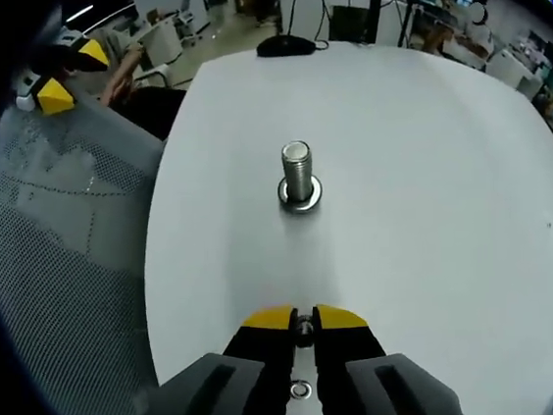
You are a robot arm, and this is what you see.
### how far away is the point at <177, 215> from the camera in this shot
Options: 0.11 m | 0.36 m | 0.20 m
0.20 m

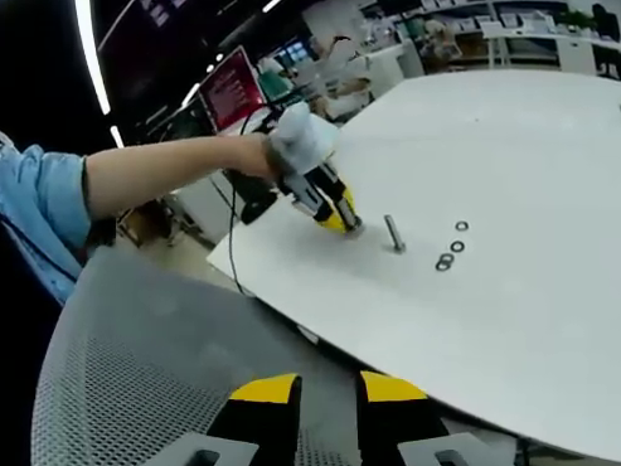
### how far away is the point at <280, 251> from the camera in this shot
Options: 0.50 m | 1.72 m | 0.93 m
0.50 m

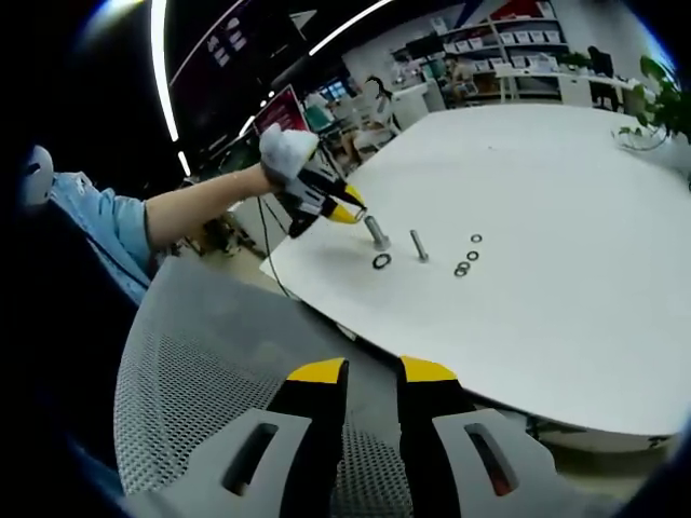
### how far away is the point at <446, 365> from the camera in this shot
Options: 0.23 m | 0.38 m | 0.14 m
0.23 m

